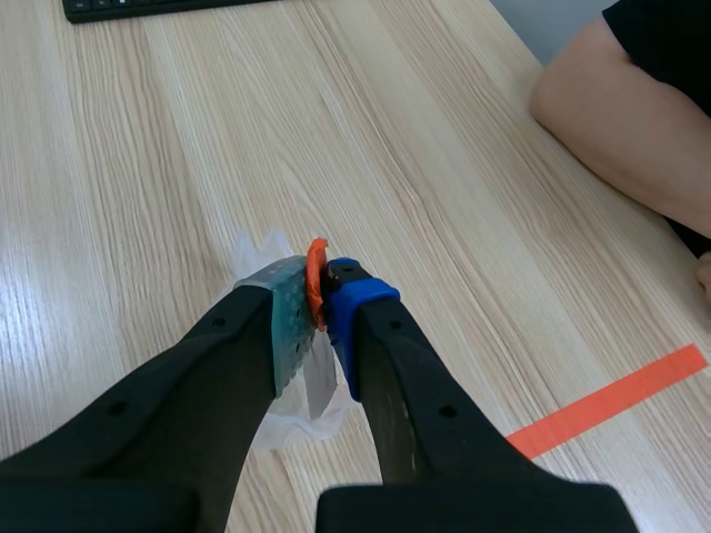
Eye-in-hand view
- From where the camera stands, is the spot at 312,485 or the spot at 634,39 closer?
- The spot at 312,485.
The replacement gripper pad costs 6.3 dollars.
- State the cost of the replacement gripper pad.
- The replacement gripper pad costs 6.3 dollars.
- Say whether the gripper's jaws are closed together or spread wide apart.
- closed together
- Which of these two is further from the camera: the spot at 434,40, the spot at 224,391?
- The spot at 434,40.
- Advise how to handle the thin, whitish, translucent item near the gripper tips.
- grip it gently to avoid tearing
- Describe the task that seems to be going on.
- A gripper seems to be picking up or moving a small orange item over a wooden table.
- From this vantage point, how far off is the orange tag located at 317,275? In cm, please.
- About 12.4 cm.
